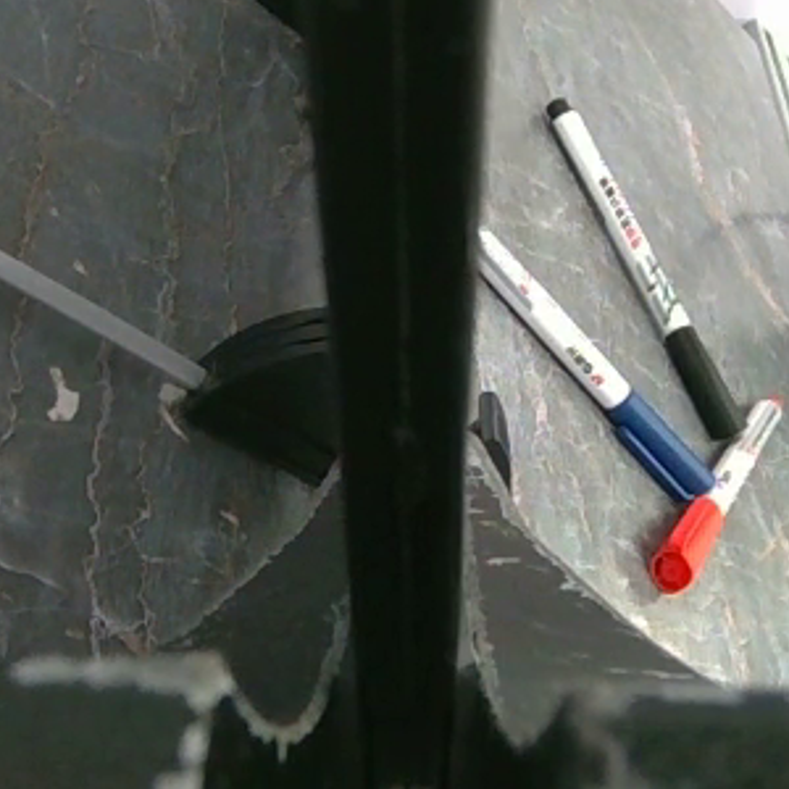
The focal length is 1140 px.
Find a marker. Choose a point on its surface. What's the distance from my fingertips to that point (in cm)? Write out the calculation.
Where the fingertips would meet: at (413, 450), depth ≈ 14.9 cm
Marker: at (716, 403), depth ≈ 39.5 cm
Forward = object depth - fingertip depth = 39.5 - 14.9 = 24.6 cm
Right of the fingertips ≈ 10.2 cm
Down from the fingertips ≈ 1.4 cm
Straight-line distance = √(forward² + right² + down²) = √(24.6² + 10.2² + 1.4²) = 26.7 cm
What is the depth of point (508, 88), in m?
0.425
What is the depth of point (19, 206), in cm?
21.8
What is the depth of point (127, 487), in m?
0.202
